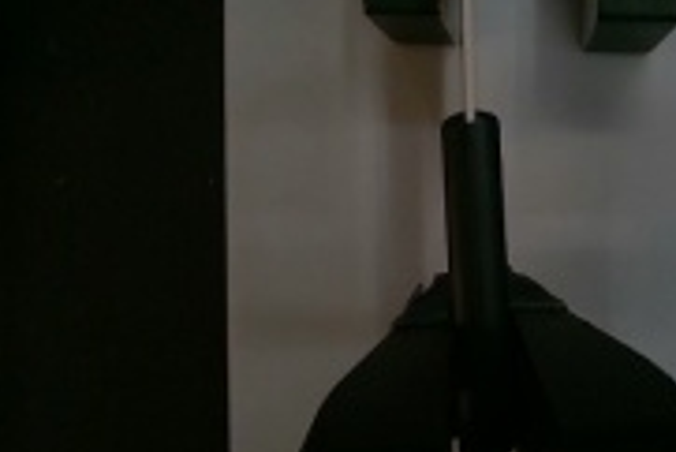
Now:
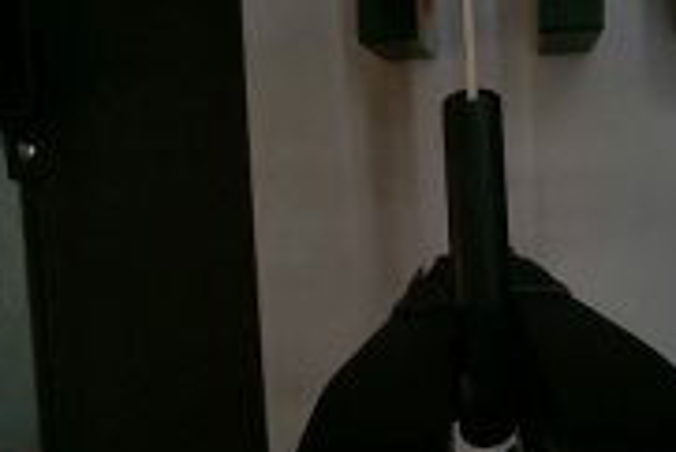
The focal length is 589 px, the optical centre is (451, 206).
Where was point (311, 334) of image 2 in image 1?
[292, 366]
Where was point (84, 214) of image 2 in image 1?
[28, 196]
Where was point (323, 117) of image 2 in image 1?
[318, 105]
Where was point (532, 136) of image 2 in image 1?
[572, 150]
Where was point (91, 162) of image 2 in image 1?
[40, 134]
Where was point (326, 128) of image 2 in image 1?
[322, 119]
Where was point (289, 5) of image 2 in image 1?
out of view
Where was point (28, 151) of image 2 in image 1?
out of view
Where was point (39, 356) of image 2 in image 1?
out of view
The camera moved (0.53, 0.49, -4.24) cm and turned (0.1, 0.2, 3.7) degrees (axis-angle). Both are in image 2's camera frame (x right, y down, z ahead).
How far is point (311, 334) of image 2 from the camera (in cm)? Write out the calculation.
Same point in image 1: (292, 366)
Lens distortion: small, but non-square pixels can throw off triangulation
Depth ≈ 24.1 cm
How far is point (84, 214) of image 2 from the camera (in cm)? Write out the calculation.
Same point in image 1: (28, 196)
Lens distortion: small
Without the rotation = (28, 196) rotated by (-0.1, -0.2, -3.7) degrees = (25, 224)
Shift in x = 25 - 84 = -59 px
Pixels from centre = 25 - 451 = -426 px
Depth = (focal length * move right - pixels from centre * move ahead) / shift = (589 * 0.53 - (-426) * (-4.24)) / (-59) = (312.17 - 1806.24) / (-59) = -1494.07 / (-59) = 25.3 cm
